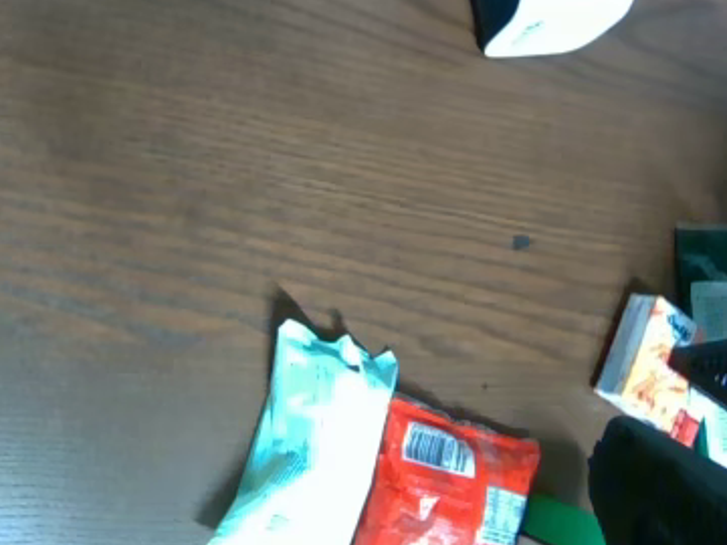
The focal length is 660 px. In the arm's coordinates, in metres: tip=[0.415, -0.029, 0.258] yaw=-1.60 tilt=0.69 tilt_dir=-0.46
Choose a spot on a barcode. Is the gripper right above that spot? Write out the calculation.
Barcode: pixel (435, 449)
Going straight down, the gripper lands at: (106, 360)
Error right in the image: about 0.179 m
Error up in the image: about -0.049 m
Image right, in the arm's axes = (cos(yaw), sin(yaw)) = (cos(-1.60), sin(-1.60)) = (-0.029, -1.000)
Image up, in the arm's axes = (-sin(yaw), cos(yaw)) = (1.000, -0.029)
Move = error right * image right + error up * image up = 0.179 * (-0.029, -1.000) + (-0.049) * (1.000, -0.029) = (-0.054, -0.178) m
Target = tip + move = (0.415, -0.029) + (-0.054, -0.178) = (0.361, -0.207) m
Length of the move = sqrt((-0.054)^2 + (-0.178)^2) = 0.186 m
Lined up (within 0.02 m)? 0.186 >= 0.02, so no
